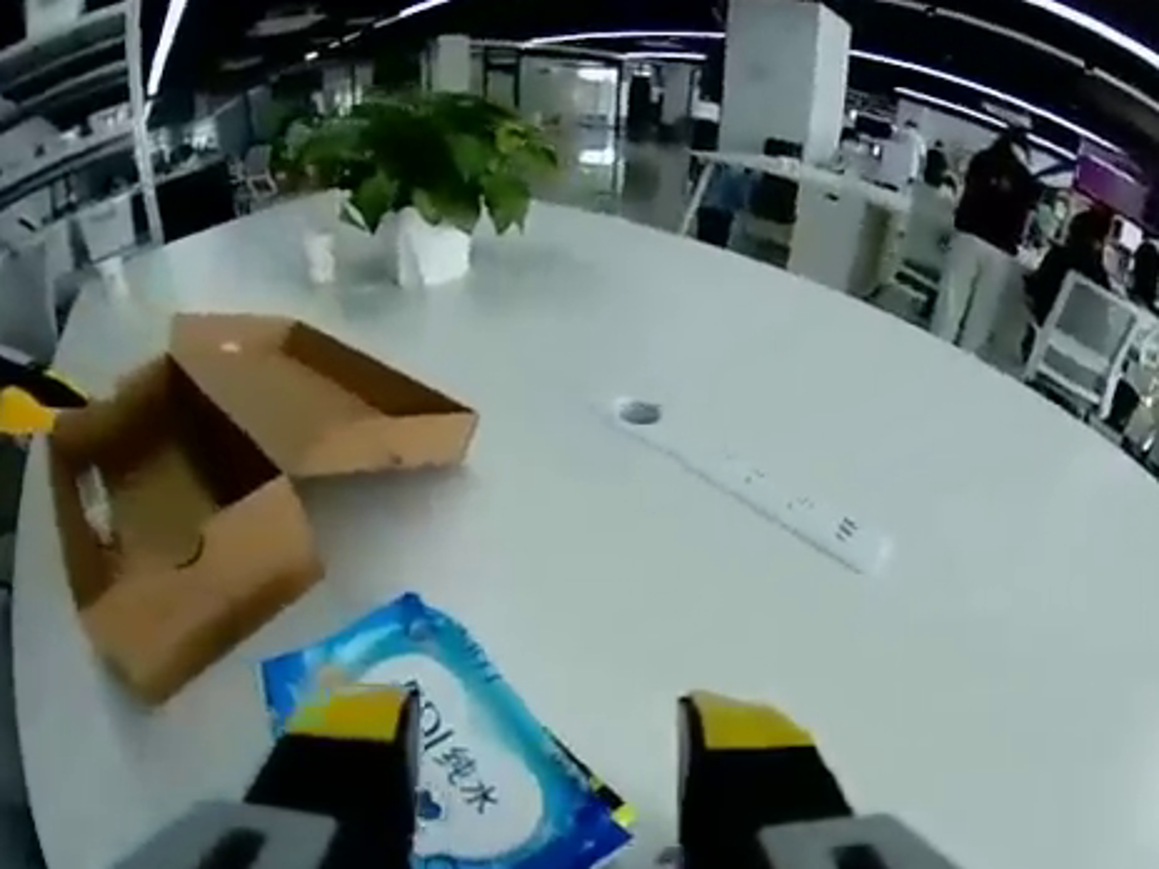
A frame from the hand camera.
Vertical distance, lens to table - 0.27 m.
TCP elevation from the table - 0.15 m.
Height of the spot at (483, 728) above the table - 0.04 m.
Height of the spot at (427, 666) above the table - 0.04 m.
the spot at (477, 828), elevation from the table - 0.03 m.
